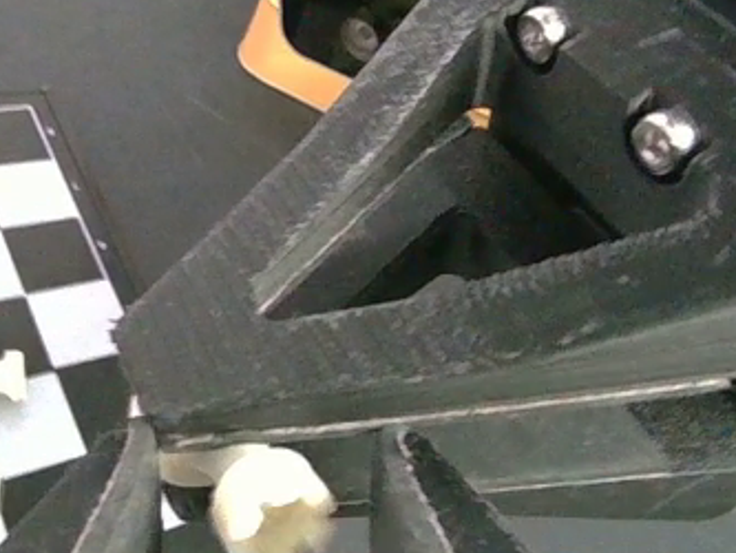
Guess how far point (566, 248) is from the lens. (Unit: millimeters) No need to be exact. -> 131 millimeters
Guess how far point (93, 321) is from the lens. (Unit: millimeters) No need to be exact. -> 309 millimeters
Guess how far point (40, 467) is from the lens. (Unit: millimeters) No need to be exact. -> 269 millimeters
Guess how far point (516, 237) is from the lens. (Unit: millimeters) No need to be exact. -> 131 millimeters
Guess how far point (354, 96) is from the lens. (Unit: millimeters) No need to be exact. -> 108 millimeters
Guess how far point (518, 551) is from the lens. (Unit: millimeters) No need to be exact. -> 72 millimeters
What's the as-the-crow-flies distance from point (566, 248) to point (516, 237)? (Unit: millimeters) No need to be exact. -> 7 millimeters
